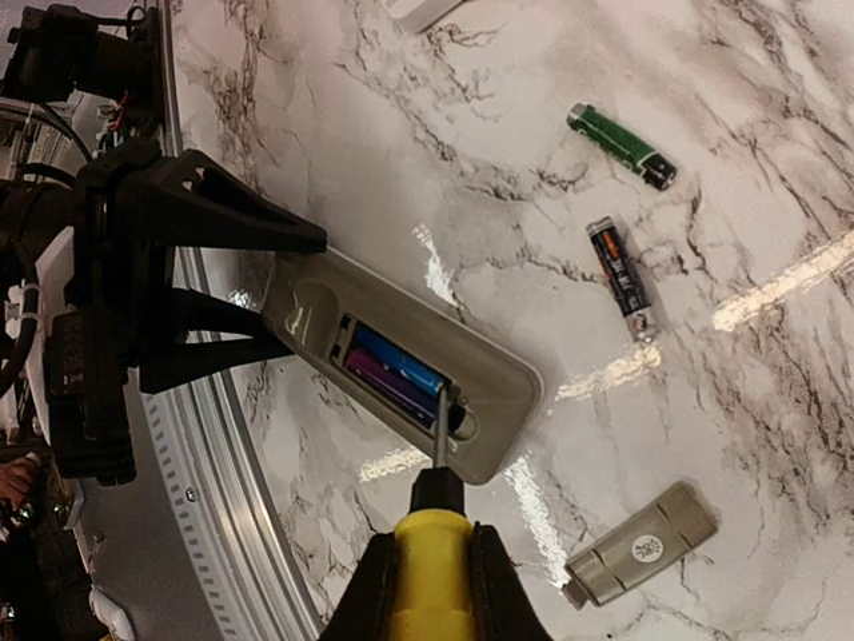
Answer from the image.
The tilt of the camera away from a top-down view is 32 deg.
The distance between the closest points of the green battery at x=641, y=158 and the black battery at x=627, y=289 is 2 cm.
